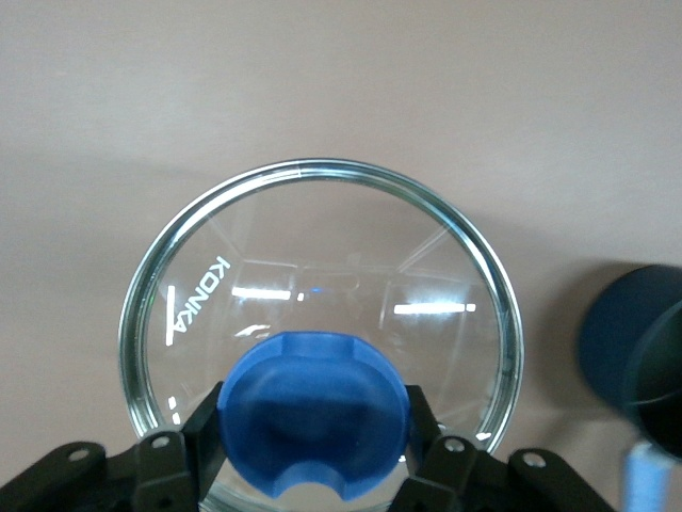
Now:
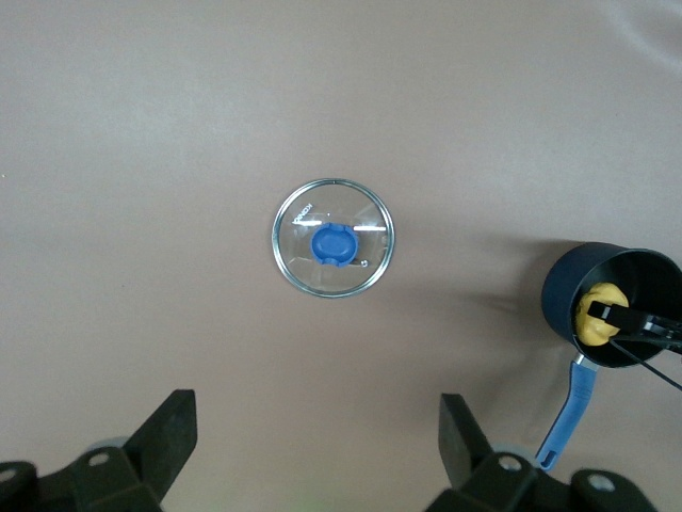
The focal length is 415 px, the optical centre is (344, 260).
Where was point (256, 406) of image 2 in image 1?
hidden
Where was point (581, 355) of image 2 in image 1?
[645, 444]
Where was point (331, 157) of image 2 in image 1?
[251, 127]
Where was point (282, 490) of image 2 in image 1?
out of view
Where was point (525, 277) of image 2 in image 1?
[554, 317]
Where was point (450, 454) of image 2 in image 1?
on the gripper
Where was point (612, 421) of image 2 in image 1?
out of view
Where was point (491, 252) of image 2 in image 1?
hidden
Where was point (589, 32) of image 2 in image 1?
out of view
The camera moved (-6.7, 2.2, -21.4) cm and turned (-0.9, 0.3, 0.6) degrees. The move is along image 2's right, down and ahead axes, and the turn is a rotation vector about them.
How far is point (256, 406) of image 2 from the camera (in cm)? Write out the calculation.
In image 1: hidden, so can't triangulate
Depth ≈ 64.4 cm
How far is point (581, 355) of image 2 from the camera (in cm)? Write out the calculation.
In image 1: (645, 444)
Lens distortion: small
With the camera's turn undone = (645, 444) rotated by (0.9, -0.3, -0.6) degrees = (642, 432)
Disparity in y = 432 - 355 = 77 px
Pixels from centre = 432 - 260 = 172 px
Depth = (focal length · move down - pixels from centre · move ahead) / disparity = (415 · 2.2 - 172 · (-21.4)) / 77 = (913 - (-3680.8)) / 77 = 4593.8 / 77 = 59.7 cm
